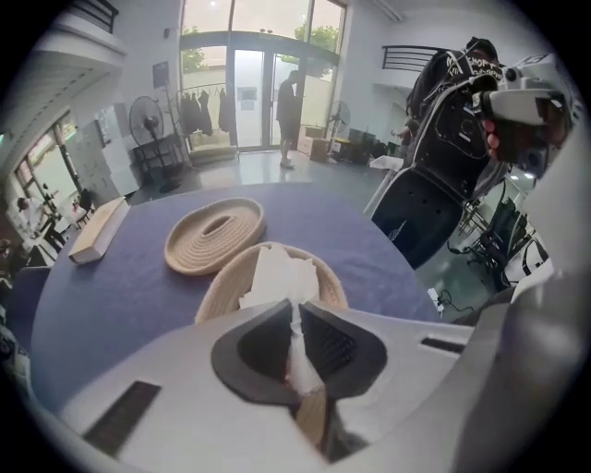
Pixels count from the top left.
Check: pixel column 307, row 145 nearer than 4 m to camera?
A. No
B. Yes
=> B. Yes
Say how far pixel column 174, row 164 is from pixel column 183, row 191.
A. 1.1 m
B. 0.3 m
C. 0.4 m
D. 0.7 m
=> A. 1.1 m
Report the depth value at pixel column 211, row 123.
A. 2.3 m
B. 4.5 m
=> A. 2.3 m
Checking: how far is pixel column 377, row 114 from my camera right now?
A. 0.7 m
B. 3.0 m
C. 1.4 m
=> B. 3.0 m
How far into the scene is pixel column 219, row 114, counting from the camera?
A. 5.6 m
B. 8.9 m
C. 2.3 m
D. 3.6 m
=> C. 2.3 m
